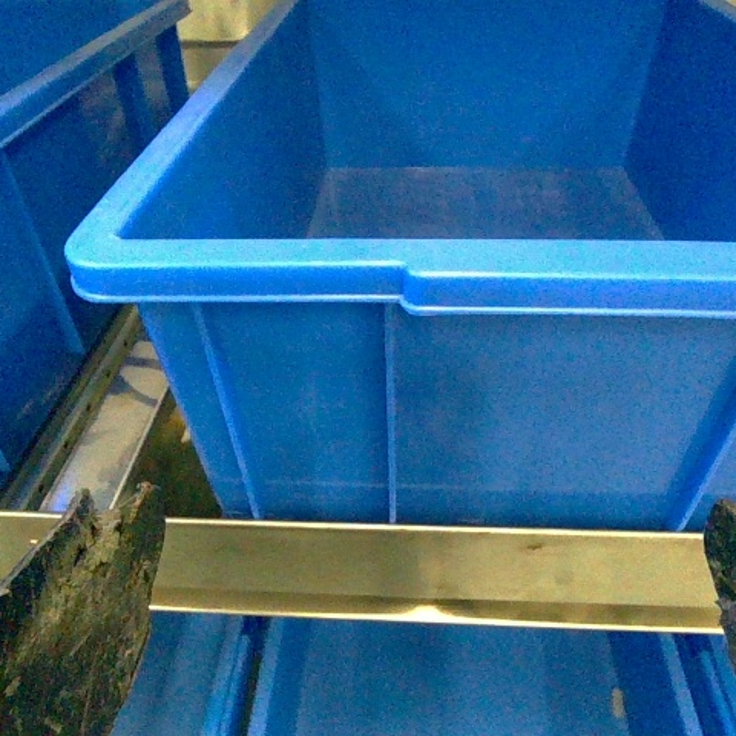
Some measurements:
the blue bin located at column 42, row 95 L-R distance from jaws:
left 21.0 cm
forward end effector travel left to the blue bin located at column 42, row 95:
31.1 cm
